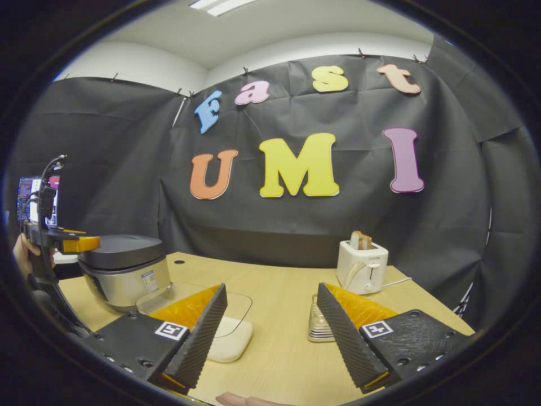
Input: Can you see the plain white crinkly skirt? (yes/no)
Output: no
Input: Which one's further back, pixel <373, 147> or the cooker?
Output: pixel <373, 147>
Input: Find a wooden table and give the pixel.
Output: <270, 276>
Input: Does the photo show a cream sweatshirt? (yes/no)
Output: no
